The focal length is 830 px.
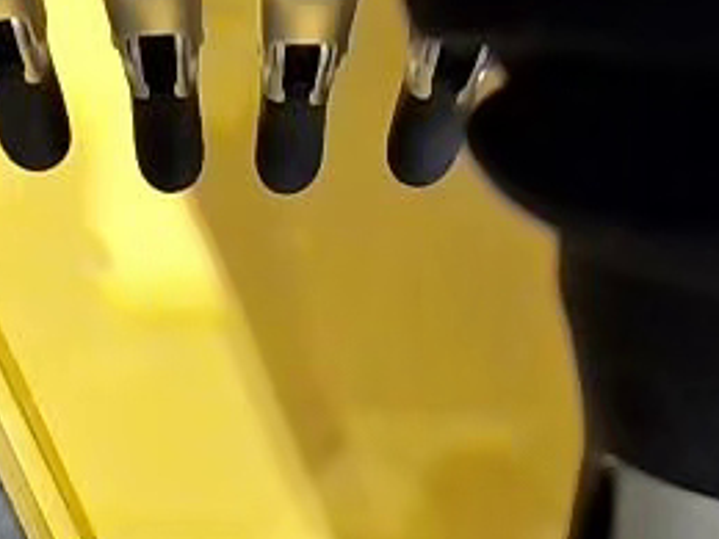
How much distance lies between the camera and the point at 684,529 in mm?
63

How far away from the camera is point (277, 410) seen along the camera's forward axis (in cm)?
41.3

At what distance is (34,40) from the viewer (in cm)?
13.3

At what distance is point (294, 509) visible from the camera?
406 mm

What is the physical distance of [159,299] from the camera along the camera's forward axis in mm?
392

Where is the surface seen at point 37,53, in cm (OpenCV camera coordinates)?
(-5.1, -3.4, 13.4)

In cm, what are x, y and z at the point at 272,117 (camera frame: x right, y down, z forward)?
(-1.8, -3.0, 17.4)

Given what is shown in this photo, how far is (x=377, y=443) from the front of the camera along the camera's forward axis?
436 millimetres

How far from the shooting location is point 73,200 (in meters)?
0.379

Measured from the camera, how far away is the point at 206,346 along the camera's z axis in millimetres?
400

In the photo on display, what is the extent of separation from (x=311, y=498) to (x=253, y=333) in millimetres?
89

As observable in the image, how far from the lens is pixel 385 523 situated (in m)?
0.431

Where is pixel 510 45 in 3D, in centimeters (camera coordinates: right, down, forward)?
(1.0, -1.4, 5.9)

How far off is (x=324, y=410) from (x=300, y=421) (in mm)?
15
